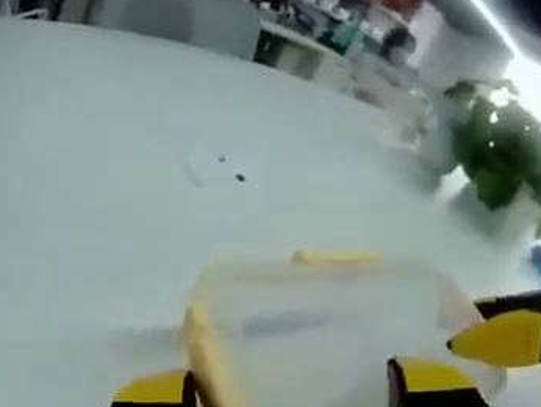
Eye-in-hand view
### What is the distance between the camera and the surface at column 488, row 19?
It's about 3.573 m away.

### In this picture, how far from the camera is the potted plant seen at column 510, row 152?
0.510 m.

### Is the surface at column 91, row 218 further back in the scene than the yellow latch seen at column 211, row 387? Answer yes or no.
yes

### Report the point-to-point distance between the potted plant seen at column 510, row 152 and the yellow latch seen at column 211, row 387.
Just about 0.652 m.

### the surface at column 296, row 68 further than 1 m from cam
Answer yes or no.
yes

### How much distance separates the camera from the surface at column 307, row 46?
Somewhere near 2.761 m.

